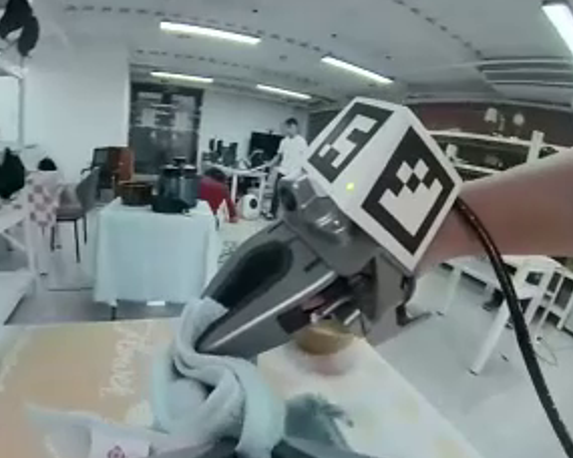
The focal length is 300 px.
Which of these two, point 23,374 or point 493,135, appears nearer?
point 23,374

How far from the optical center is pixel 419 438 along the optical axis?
0.878 feet

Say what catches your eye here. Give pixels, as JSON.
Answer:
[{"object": "towel", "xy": [224, 402]}]

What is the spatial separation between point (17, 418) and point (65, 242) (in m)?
3.131

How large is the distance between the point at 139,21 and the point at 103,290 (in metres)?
3.640

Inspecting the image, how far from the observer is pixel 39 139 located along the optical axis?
12.136ft

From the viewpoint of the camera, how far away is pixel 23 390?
0.219 meters

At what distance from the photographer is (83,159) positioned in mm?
4027

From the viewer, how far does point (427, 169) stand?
0.169 metres

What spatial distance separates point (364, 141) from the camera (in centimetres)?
16.9

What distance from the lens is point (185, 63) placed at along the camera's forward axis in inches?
183.86

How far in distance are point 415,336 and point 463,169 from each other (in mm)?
2663

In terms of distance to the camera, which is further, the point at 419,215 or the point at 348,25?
the point at 348,25

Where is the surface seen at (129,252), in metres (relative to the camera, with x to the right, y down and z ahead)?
(-0.794, 0.097, 1.420)

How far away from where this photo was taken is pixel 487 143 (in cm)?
346.6

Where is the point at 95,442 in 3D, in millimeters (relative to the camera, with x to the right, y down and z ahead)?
(-163, 180, 186)

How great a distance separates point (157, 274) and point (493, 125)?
4.070 m

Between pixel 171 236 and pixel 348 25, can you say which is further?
pixel 348 25
